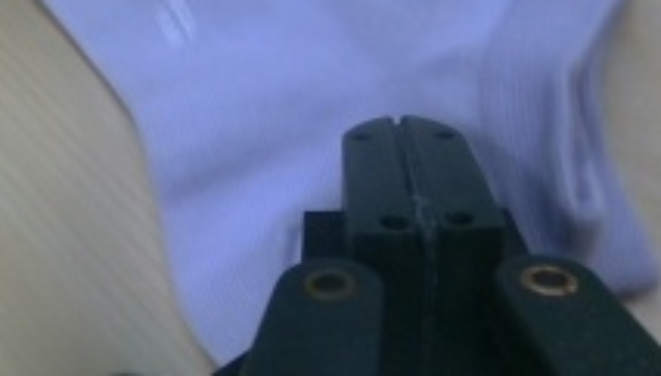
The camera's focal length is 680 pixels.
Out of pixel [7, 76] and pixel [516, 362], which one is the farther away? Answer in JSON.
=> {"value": "pixel [7, 76]"}
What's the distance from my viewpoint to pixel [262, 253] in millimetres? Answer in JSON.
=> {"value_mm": 96}
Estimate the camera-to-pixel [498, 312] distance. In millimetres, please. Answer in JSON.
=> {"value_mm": 68}
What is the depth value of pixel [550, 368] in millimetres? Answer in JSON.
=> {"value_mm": 58}
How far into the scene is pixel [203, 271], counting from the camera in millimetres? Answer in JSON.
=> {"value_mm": 99}
